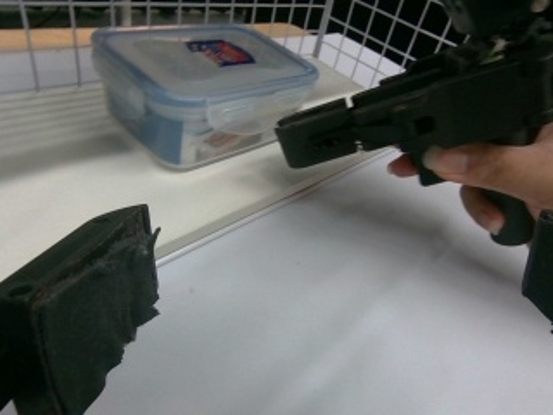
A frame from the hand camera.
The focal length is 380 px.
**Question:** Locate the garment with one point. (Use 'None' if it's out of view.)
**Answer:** None

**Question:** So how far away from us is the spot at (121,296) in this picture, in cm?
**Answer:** 7.6 cm

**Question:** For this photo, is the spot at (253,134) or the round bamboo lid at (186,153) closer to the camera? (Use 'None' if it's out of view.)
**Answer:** None

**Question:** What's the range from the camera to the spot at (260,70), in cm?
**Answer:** 23.6 cm

